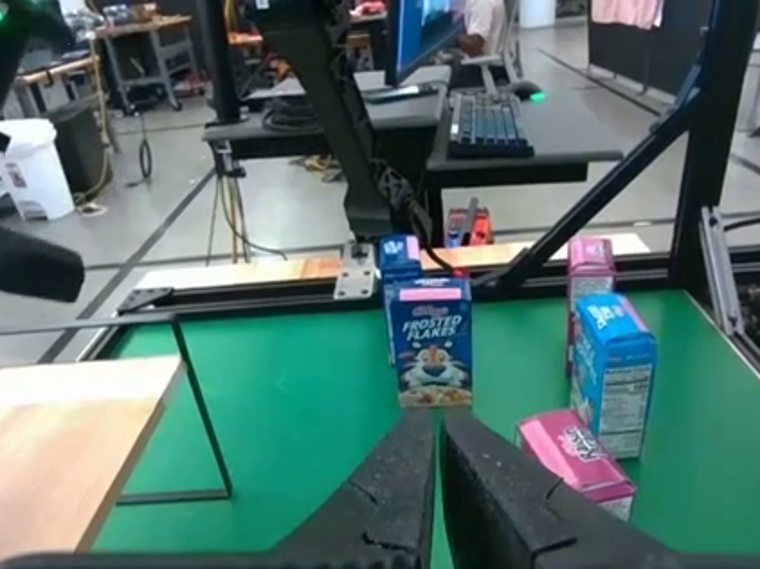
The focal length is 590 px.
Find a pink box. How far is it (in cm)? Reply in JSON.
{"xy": [577, 452], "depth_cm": 33.0}
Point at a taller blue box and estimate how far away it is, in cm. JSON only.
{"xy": [613, 368], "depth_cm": 43.3}
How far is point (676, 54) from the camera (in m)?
4.072
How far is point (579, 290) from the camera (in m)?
0.536
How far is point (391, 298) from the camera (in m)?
0.524
